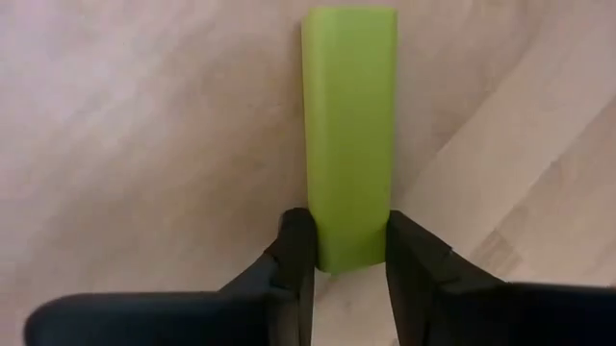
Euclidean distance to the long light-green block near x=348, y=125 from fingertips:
0.042 m
